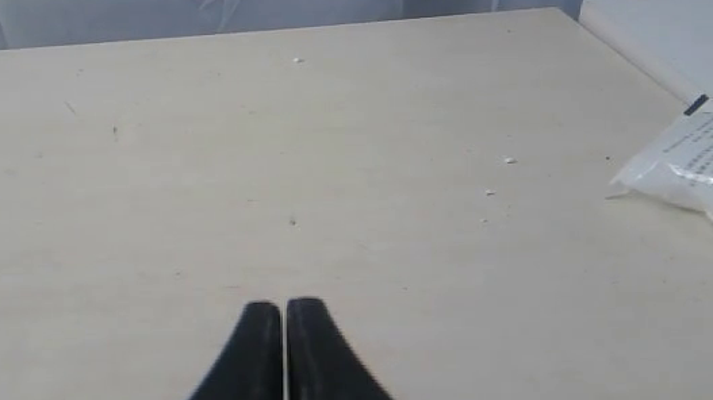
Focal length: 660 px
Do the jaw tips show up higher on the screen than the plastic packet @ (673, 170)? no
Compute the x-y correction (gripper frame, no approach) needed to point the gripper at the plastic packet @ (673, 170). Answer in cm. right by 23.8 / down by 6.7
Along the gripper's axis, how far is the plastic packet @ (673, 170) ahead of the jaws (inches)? 10.8
